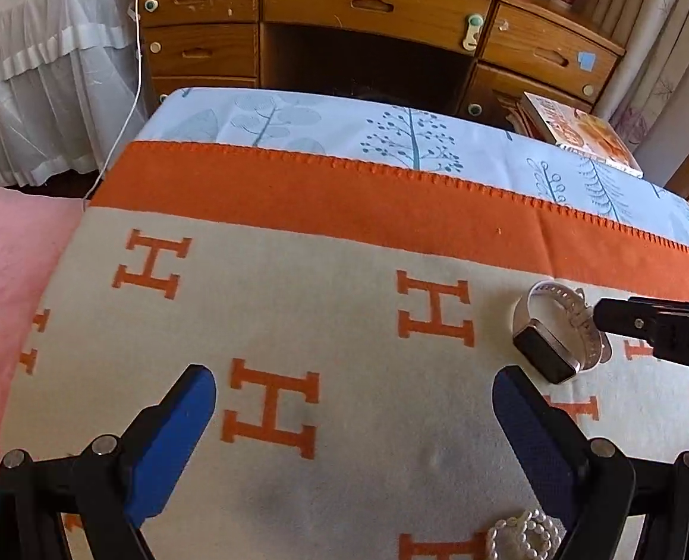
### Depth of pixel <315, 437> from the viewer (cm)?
16.5 centimeters or so.

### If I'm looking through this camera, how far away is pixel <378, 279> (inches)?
It's roughly 8.4 inches from the lens.

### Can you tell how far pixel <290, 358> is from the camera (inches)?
It's about 7.3 inches away.

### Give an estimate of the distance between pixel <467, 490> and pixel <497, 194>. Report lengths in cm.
21.3 centimeters or so.

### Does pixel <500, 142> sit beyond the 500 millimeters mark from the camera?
No.

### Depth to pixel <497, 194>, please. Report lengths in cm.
Around 26.4 centimeters.

